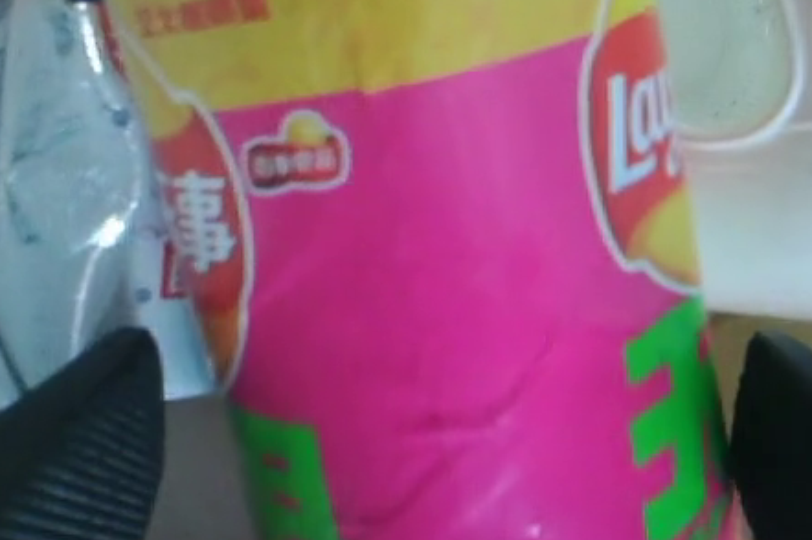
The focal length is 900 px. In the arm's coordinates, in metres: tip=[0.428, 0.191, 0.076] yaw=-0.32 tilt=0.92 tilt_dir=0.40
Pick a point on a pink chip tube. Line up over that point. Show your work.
Pink chip tube: pixel (432, 298)
Spot straight below the gripper: (461, 391)
Gap right in the picture: about -0.024 m
Gap up in the picture: about 0.011 m
Picture right, in the arm's axes = (cos(yaw), sin(yaw)) = (cos(-0.32), sin(-0.32)) = (0.949, -0.315)
Picture up, in the arm's axes = (-sin(yaw), cos(yaw)) = (0.315, 0.949)
Move = gap right * picture right + gap up * picture up = -0.024 * (0.949, -0.315) + 0.011 * (0.315, 0.949) = (-0.019, 0.018) m
New position = tip + move = (0.428, 0.191) + (-0.019, 0.018) = (0.409, 0.209) m
Distance to move = sqrt((-0.019)^2 + 0.018^2) = 0.026 m
Lined up before moving (within 0.02 m)? 0.026 >= 0.02, so no
